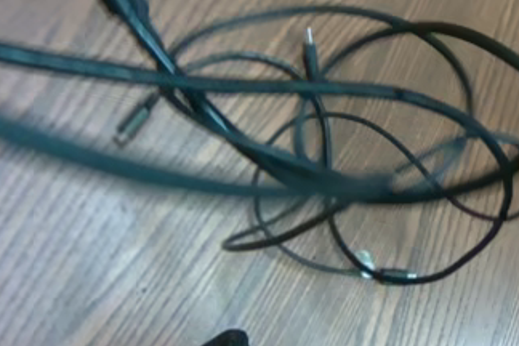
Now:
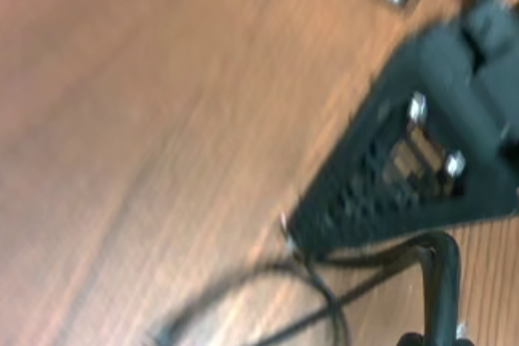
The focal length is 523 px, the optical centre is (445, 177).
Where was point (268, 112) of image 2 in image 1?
out of view
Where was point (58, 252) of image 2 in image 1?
[37, 12]
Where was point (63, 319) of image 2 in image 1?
[41, 88]
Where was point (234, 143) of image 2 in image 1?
out of view
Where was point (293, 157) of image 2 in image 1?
out of view
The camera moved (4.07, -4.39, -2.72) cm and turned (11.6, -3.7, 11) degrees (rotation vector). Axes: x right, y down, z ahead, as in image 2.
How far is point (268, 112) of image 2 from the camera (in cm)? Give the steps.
In image 1: out of view, so can't triangulate
Depth: about 52.3 cm
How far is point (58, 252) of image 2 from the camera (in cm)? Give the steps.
In image 1: (37, 12)
Lens distortion: too large to triangulate
Depth: about 40.0 cm
